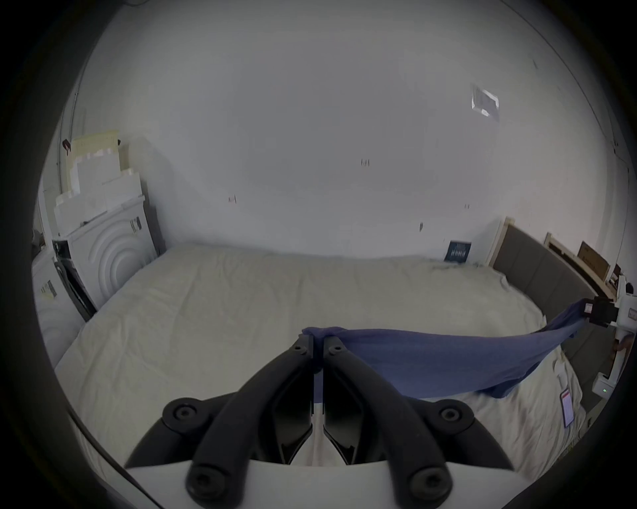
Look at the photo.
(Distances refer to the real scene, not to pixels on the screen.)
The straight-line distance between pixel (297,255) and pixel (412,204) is 62.5 cm.
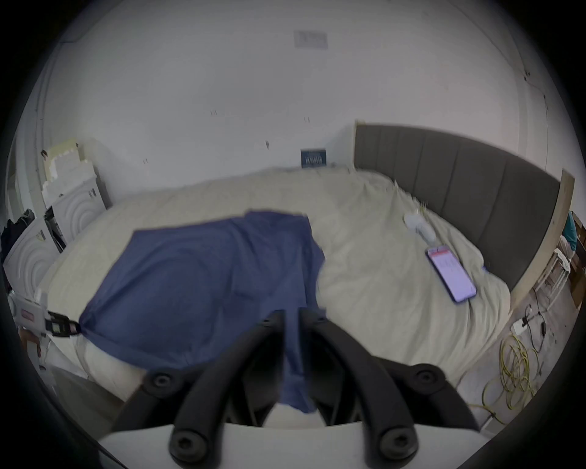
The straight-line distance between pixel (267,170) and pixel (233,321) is 106.5 cm.
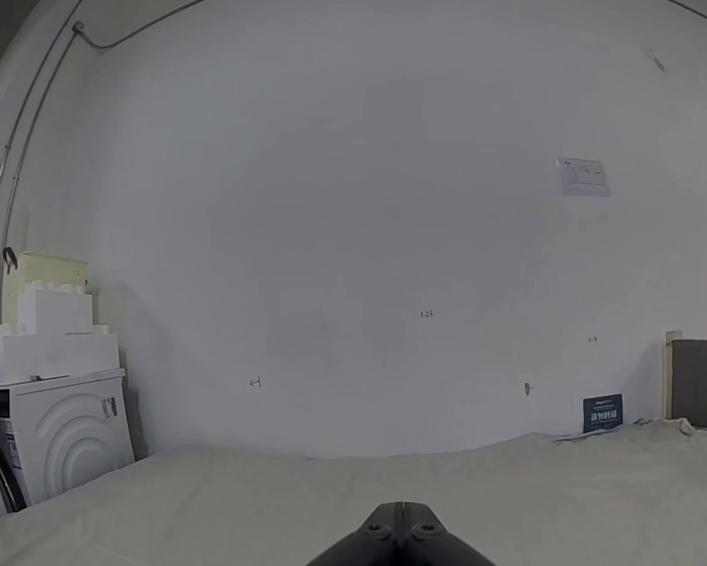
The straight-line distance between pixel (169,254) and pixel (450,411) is 129.3 cm.
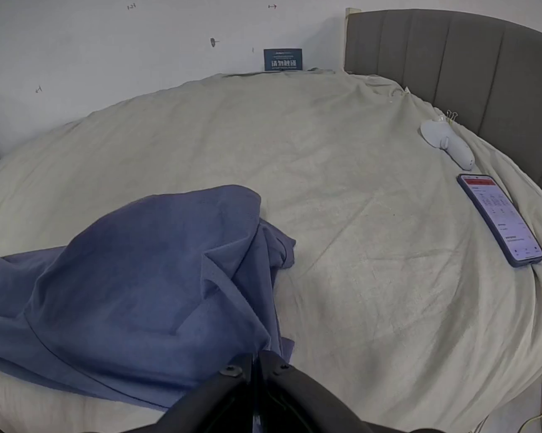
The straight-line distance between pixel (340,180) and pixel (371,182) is 3.9 cm.
